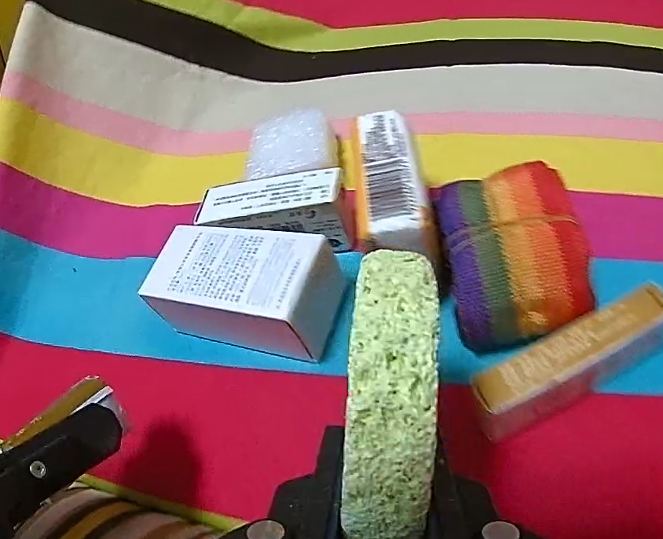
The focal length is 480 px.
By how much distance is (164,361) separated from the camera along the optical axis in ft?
0.74

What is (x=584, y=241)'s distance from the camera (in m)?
0.16

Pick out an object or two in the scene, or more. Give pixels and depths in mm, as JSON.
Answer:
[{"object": "rainbow cloth roll", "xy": [510, 253], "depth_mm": 165}, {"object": "round green sponge", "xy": [392, 383], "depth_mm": 89}, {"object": "orange box", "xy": [390, 178], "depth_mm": 178}]

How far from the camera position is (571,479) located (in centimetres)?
14.1

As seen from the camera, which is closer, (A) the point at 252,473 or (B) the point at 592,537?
(B) the point at 592,537

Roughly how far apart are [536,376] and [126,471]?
0.583 ft

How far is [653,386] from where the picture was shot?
0.15 metres

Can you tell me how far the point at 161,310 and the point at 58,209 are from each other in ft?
0.48

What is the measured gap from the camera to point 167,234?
28.0 cm

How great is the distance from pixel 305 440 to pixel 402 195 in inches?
3.92

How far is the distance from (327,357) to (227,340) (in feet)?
0.16

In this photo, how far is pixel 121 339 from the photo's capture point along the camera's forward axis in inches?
9.53

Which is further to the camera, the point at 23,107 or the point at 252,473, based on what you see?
the point at 23,107

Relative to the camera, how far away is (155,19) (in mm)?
334

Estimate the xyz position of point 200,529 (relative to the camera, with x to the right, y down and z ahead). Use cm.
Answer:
(-5.3, 9.8, 16.3)

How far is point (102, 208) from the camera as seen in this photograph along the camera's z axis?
30.3cm

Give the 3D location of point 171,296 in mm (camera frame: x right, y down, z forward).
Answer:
(-68, 11, 199)

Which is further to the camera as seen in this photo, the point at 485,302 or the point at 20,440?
the point at 485,302
